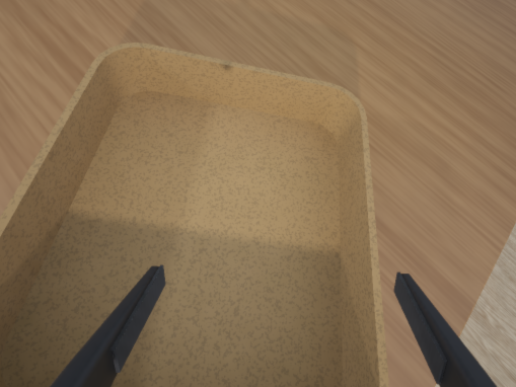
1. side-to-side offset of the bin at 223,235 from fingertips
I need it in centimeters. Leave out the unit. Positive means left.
4.6
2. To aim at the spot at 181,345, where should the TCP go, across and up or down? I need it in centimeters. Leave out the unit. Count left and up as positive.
6.4, -10.1
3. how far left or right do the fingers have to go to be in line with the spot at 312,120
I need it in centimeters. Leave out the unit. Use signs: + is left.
-3.1
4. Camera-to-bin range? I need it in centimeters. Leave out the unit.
23.5
